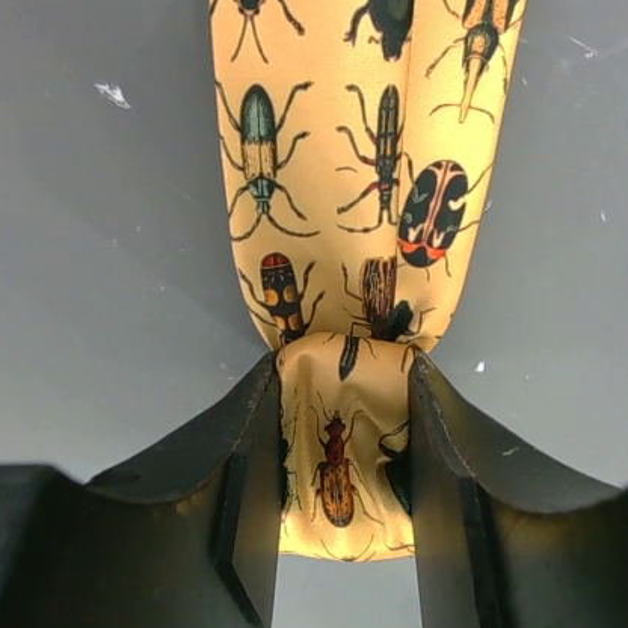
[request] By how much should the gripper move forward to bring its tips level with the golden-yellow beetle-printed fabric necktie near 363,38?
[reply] 0.6 in
